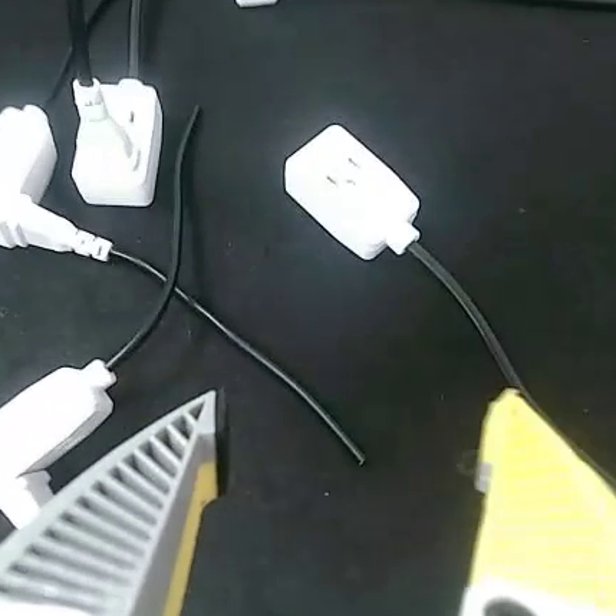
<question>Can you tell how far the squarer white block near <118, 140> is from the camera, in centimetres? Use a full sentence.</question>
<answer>Seen from the camera, the squarer white block near <118, 140> lies at a depth of 25.5 cm.</answer>
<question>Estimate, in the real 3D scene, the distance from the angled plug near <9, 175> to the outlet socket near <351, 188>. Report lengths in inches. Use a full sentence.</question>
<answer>Taking depth into account, the angled plug near <9, 175> and the outlet socket near <351, 188> are 5.1 in apart.</answer>
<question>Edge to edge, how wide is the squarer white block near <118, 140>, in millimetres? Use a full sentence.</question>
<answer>Measured across, the squarer white block near <118, 140> comes to 34 mm.</answer>
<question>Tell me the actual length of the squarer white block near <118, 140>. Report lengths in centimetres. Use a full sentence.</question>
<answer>In real life, the squarer white block near <118, 140> is about 5.3 cm long.</answer>
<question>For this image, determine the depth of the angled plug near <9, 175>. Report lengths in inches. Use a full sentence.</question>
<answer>Measured from the camera, the angled plug near <9, 175> is 9.8 in away.</answer>
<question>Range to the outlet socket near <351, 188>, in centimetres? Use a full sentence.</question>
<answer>Along the camera's viewing axis, the outlet socket near <351, 188> is 24.8 cm out.</answer>
